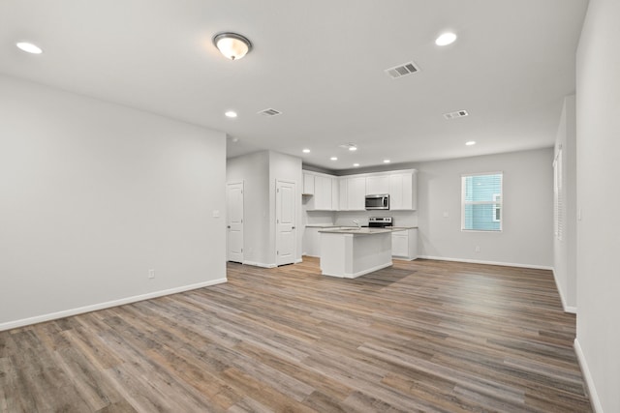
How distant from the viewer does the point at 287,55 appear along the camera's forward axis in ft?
9.12

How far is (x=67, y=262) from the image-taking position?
3.57 meters

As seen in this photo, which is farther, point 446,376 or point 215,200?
point 215,200

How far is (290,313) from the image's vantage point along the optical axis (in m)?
3.64

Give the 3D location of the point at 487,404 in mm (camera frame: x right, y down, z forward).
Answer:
(1149, 1283, 1900)

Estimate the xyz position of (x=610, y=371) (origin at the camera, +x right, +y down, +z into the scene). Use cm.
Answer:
(156, 86, 152)

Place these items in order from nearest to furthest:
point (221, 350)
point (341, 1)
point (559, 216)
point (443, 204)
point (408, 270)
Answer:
point (341, 1) < point (221, 350) < point (559, 216) < point (408, 270) < point (443, 204)

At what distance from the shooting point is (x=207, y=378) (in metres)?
2.21

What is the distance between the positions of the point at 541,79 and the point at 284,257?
5.66m

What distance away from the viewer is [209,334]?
3.03 metres

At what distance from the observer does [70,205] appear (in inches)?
142

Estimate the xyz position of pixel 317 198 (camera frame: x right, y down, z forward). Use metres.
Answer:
(0.22, -0.23, 8.76)

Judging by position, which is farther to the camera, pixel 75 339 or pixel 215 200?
pixel 215 200

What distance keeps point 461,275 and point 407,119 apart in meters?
3.41

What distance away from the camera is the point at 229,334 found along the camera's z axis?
9.93 feet

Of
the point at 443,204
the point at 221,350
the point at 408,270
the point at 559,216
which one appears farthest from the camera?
the point at 443,204

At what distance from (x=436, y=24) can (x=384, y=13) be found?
0.46 meters

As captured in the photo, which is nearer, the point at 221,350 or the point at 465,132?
the point at 221,350

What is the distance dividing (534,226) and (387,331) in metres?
5.65

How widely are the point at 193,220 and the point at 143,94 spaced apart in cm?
203

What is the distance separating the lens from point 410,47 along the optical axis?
263cm

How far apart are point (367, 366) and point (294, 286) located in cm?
274

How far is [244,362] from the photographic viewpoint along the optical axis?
2.45m
